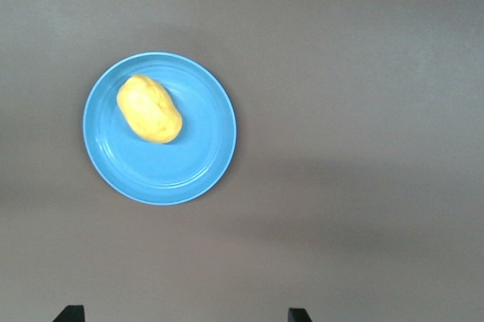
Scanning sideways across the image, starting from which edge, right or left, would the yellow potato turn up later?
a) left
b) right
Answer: b
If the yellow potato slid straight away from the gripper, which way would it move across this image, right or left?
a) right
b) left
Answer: b
